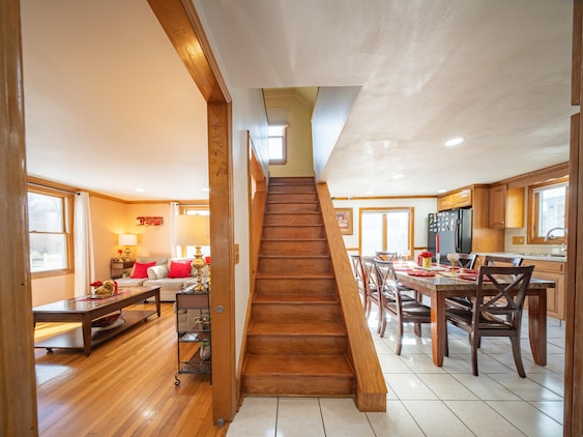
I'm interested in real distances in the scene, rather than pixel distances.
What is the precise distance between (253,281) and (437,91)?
2.16 meters

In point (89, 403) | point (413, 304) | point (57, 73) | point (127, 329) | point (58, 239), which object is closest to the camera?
point (57, 73)

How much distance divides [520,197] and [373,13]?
16.8 ft

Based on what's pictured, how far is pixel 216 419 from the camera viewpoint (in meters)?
1.54

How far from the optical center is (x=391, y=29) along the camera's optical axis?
113 cm

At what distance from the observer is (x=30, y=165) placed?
3301mm

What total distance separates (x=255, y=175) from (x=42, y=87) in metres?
2.07

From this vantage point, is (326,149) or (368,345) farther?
(326,149)

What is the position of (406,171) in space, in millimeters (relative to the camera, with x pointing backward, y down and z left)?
(-3816, -748, -1820)

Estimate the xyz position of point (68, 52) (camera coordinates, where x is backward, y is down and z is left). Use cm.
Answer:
(-134, -95, 128)

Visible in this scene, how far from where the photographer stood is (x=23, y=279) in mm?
391

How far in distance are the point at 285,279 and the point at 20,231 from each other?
2244mm

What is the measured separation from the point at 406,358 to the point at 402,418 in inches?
34.4

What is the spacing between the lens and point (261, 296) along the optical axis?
2.41 metres

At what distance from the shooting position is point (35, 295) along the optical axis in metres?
4.04

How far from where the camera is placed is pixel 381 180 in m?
4.43

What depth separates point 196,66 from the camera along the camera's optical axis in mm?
1160

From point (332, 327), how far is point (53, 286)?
527cm

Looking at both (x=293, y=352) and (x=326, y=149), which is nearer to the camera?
(x=293, y=352)

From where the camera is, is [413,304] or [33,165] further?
[33,165]

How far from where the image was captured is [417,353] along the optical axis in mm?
2488

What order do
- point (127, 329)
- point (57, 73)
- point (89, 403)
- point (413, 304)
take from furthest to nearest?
point (127, 329) → point (413, 304) → point (89, 403) → point (57, 73)

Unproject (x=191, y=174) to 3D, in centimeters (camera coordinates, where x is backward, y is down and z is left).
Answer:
(-400, -75, 171)
